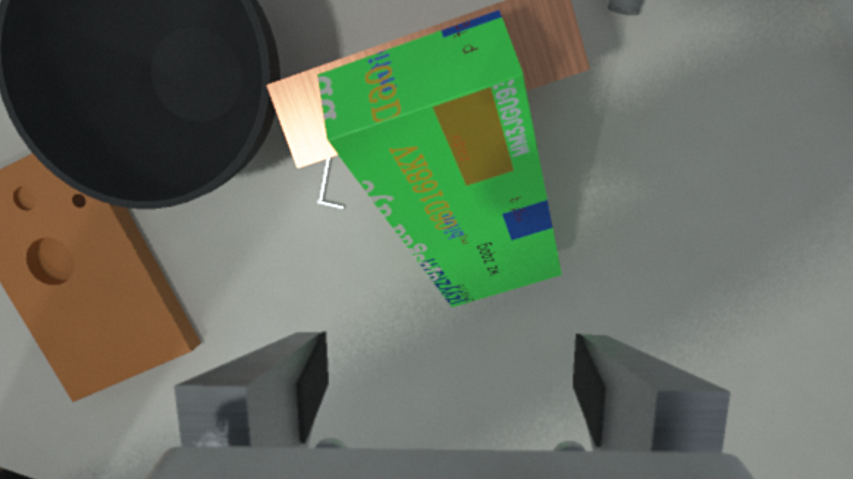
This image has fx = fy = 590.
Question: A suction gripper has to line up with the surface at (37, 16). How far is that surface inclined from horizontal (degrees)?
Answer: About 79°

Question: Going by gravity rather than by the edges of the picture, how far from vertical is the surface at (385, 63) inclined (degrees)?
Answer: About 51°

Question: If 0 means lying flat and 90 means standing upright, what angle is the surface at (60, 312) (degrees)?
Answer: About 0°

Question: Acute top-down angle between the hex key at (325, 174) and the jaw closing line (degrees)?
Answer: About 77°

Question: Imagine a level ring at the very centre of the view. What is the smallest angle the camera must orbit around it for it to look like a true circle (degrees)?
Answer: About 14°

